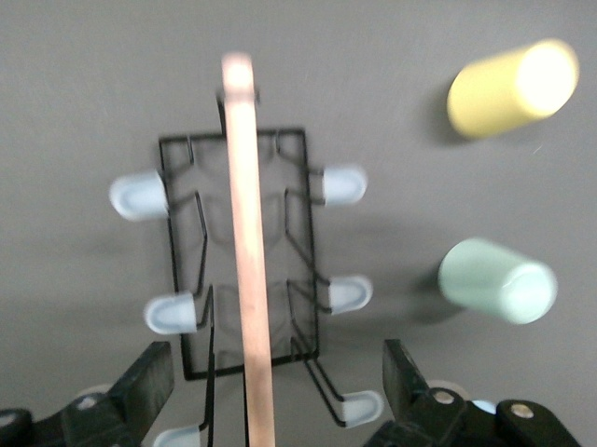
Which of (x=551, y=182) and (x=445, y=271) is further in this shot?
(x=551, y=182)

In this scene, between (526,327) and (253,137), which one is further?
(526,327)

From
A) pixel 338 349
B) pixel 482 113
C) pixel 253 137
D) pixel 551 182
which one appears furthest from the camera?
pixel 551 182

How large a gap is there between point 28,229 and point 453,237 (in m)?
0.417

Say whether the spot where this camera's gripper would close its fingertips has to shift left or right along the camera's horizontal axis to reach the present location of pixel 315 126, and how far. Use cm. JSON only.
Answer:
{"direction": "right", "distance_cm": 2.4}

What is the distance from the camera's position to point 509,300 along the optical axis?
0.999 ft

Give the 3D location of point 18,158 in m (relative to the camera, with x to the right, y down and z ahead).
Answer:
(-0.243, -0.059, 0.307)

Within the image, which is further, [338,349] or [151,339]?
[338,349]

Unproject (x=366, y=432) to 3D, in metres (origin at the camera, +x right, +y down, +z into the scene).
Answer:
(0.074, 0.234, 0.408)

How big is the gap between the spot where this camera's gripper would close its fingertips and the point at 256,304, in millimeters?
33

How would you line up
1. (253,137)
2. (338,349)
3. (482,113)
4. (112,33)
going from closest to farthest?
(253,137) < (112,33) < (482,113) < (338,349)

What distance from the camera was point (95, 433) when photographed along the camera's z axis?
8.8cm

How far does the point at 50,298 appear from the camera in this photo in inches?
12.78

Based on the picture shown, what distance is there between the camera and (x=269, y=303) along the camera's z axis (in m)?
0.366

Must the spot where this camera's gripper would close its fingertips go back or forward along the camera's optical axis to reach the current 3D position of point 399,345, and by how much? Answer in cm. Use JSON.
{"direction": "back", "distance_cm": 2.3}

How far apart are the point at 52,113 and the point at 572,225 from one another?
0.561 meters

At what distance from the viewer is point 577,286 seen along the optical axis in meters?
0.442

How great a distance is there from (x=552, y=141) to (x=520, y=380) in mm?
290

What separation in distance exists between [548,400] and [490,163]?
31.5 centimetres

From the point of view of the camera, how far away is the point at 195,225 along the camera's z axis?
0.342 meters

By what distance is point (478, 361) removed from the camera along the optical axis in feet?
1.398

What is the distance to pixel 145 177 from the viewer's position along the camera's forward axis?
328 mm

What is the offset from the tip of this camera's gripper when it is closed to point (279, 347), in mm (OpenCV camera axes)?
(-12, 62, 208)

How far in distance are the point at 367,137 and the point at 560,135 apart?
235mm

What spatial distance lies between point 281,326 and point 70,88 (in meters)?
0.291

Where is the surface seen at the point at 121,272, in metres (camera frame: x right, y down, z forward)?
(-0.167, 0.042, 0.334)

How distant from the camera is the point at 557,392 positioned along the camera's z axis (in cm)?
45.5
